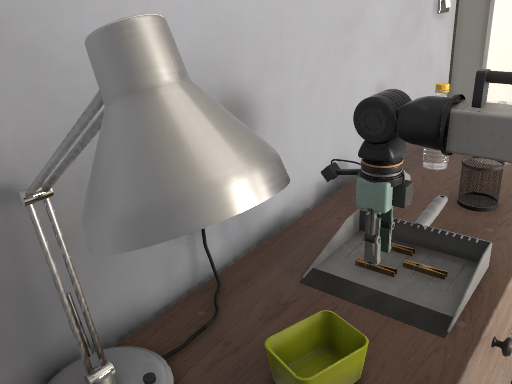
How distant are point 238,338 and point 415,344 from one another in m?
0.246

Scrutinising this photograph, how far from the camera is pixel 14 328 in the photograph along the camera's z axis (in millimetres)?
564

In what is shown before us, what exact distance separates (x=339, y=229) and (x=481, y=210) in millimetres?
336

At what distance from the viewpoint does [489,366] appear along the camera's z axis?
860 millimetres

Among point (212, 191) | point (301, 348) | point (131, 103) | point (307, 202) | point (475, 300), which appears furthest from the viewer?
point (307, 202)

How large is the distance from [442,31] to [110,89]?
4.860ft

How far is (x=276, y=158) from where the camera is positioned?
0.930ft

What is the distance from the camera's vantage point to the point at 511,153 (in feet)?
1.866

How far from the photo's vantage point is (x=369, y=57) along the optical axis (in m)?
1.143

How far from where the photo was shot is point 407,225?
2.831 feet

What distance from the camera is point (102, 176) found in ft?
0.857

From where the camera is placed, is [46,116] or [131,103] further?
[46,116]

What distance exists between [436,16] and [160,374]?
132.7cm

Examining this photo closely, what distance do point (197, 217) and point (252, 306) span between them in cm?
52.6

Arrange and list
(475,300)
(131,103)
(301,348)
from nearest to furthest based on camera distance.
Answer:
(131,103) < (301,348) < (475,300)

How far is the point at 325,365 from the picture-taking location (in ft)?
2.002

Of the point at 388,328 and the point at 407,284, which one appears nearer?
the point at 388,328

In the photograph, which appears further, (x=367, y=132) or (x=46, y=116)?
(x=367, y=132)

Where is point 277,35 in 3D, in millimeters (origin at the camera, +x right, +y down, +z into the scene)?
(39, -284, 845)

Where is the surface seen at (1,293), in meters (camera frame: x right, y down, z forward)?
(-0.297, 0.118, 0.543)

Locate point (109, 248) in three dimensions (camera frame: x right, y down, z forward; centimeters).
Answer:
(-7.9, 3.1, 25.2)

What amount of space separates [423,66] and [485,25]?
31.2cm

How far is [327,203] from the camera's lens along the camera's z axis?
3.490 ft
